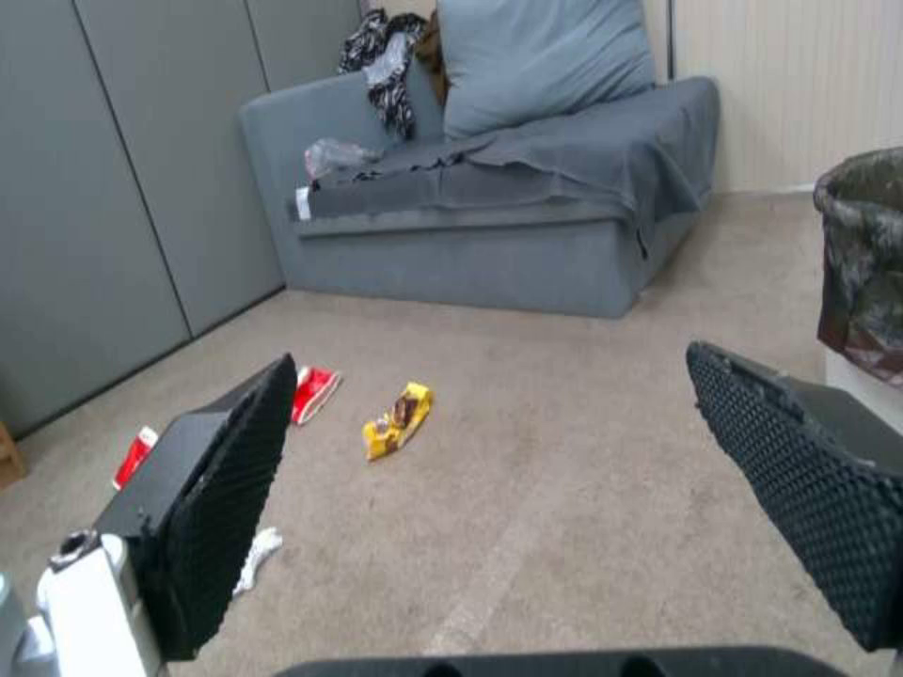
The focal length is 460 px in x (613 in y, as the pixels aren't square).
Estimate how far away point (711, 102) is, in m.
1.28
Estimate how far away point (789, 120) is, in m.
1.32
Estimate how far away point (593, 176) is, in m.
0.89
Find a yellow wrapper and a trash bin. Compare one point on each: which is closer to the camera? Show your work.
Yellow wrapper: pixel (387, 433), depth ≈ 75.5 cm
Trash bin: pixel (866, 318), depth ≈ 44.0 cm
Comparison: 44.0 < 75.5
Answer: trash bin
